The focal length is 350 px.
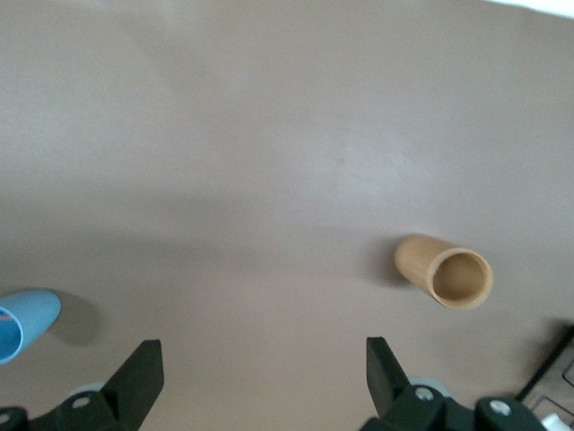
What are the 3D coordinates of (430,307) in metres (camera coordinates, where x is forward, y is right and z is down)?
(0.562, 0.229, 0.147)

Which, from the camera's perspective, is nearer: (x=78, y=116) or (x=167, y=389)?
(x=78, y=116)

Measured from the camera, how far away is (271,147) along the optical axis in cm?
52.3

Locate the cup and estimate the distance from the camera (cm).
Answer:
(22, 323), 44.1 cm

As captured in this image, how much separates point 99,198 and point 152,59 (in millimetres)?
221

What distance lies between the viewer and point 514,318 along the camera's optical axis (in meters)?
0.569

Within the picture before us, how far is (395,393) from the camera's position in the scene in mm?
112

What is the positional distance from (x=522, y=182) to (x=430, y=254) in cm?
22.9

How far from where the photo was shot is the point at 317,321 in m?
0.557

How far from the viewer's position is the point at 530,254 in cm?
55.8

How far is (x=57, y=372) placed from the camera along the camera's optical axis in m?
0.551

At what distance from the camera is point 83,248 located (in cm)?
52.9

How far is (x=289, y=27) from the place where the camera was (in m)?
0.504

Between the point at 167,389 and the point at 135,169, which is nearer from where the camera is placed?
the point at 135,169

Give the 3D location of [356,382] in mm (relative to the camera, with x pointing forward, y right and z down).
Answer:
(572, 111, 275)

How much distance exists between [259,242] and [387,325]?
0.814ft

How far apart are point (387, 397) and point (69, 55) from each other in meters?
0.595
